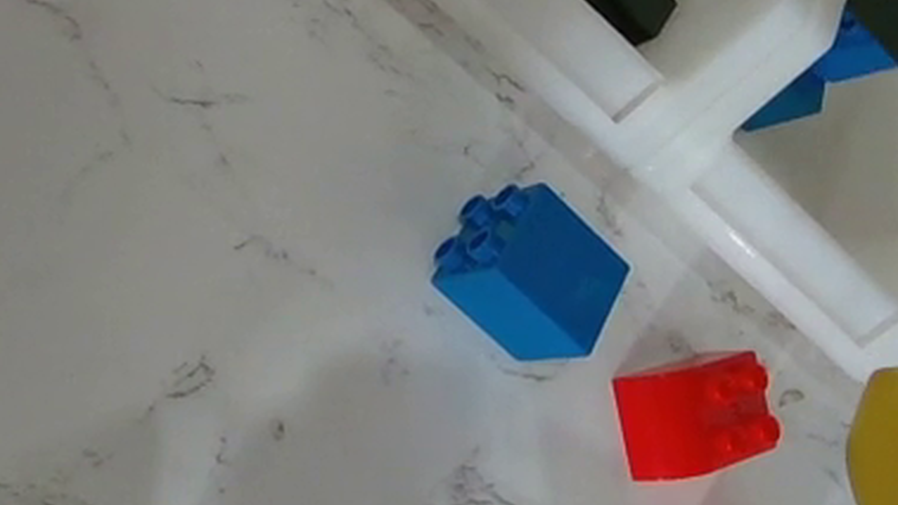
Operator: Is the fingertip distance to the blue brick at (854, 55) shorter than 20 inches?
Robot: yes
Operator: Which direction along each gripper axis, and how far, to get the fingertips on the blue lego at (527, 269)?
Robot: right by 1.5 inches / down by 3.3 inches / forward by 5.1 inches
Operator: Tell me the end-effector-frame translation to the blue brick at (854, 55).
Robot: right by 6.2 inches / down by 2.4 inches / forward by 8.6 inches
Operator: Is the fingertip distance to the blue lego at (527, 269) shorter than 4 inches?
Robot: no
